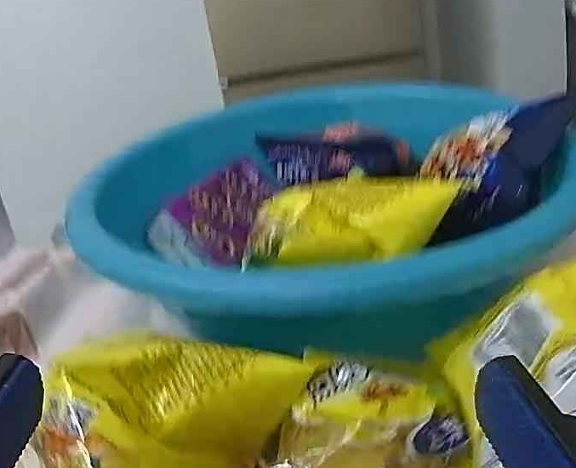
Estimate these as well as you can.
less depth (point (414, 347) vs point (68, 34)): point (414, 347)
camera depth of point (230, 307): 20.2 cm
point (367, 5) z-depth: 116.5 cm
closer one (point (453, 43), point (573, 184)): point (573, 184)
distance camera to point (2, 148): 172.9 cm
